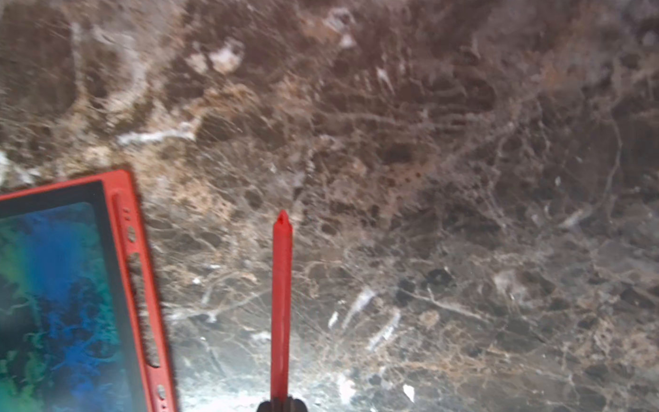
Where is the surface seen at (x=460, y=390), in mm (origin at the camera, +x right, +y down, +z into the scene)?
(61, 83, 159)

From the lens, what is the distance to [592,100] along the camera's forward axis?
15.8cm

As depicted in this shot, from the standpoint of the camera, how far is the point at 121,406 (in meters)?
0.15

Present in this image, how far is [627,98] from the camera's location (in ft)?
0.52

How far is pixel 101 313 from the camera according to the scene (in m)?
0.15

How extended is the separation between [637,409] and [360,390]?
120 millimetres

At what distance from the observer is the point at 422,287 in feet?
0.52

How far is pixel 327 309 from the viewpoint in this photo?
15.9cm

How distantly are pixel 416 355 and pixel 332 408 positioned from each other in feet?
0.16

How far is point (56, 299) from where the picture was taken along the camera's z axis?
153mm

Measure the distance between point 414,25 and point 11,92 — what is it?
21.3cm

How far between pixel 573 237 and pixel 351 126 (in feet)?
0.35

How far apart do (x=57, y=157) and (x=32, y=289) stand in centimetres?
7.2

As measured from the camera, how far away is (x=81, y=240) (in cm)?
15.3

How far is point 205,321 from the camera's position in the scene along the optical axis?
158 millimetres

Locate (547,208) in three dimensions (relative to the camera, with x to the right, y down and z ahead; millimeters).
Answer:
(94, 2, 158)

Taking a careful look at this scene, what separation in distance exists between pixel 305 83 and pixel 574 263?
14.2cm

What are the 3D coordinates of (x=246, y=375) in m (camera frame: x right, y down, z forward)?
(-0.045, 0.084, 0.158)
